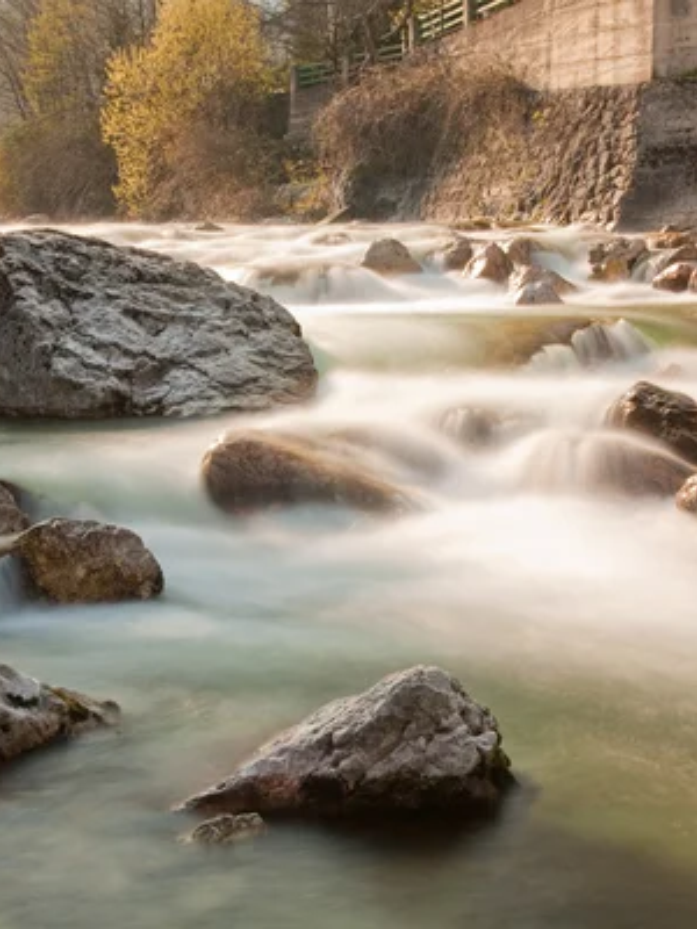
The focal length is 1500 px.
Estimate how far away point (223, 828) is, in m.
4.83
